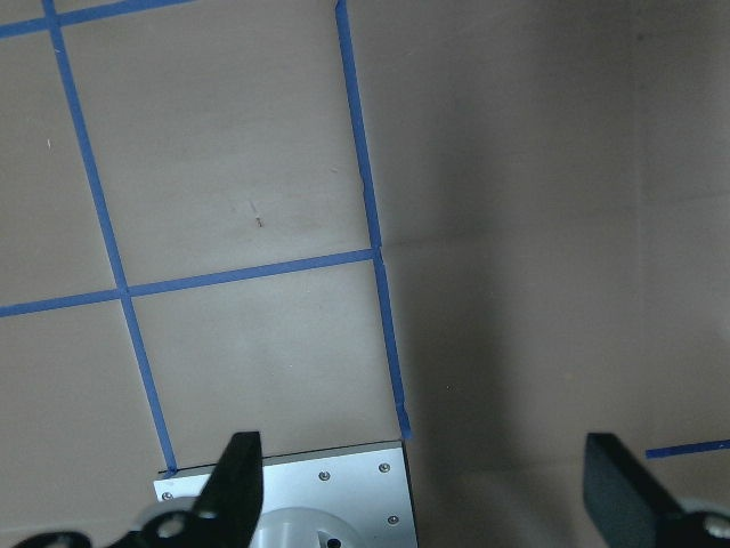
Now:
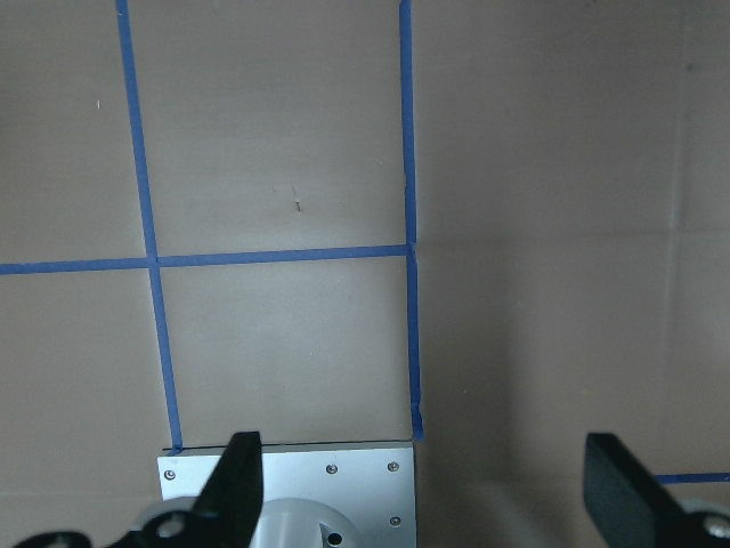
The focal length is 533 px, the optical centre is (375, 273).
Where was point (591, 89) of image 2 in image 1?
[540, 71]
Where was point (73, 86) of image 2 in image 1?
[22, 128]
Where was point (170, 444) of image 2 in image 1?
[165, 467]
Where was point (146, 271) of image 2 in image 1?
[118, 301]
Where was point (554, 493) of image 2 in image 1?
[549, 478]
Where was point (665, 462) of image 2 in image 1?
[657, 437]
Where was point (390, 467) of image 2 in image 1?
[382, 468]
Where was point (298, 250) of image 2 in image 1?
[264, 266]
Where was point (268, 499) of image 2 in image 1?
[267, 510]
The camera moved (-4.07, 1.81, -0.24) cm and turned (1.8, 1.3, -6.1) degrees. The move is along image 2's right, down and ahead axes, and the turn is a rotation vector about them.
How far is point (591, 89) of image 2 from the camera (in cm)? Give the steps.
Same point in image 1: (540, 71)
Lens distortion: small
Without the rotation = (540, 71) rotated by (-1.8, -1.3, 6.1) degrees = (544, 109)
Shift in x = 544 - 591 = -47 px
Pixels from centre = 544 - 375 = 169 px
Depth = (focal length * move right - pixels from centre * move ahead) / shift = (533 * (-4.07) - 169 * (-0.24)) / (-47) = (-2169.31 - (-40.56)) / (-47) = -2128.75 / (-47) = 45.3 cm
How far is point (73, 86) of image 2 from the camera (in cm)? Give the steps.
Same point in image 1: (22, 128)
Lens distortion: small
Without the rotation = (22, 128) rotated by (-1.8, -1.3, 6.1) degrees = (24, 106)
Shift in x = 24 - 73 = -49 px
Pixels from centre = 24 - 375 = -351 px
Depth = (focal length * move right - pixels from centre * move ahead) / shift = (533 * (-4.07) - (-351) * (-0.24)) / (-49) = (-2169.31 - 84.24) / (-49) = -2253.55 / (-49) = 46.0 cm
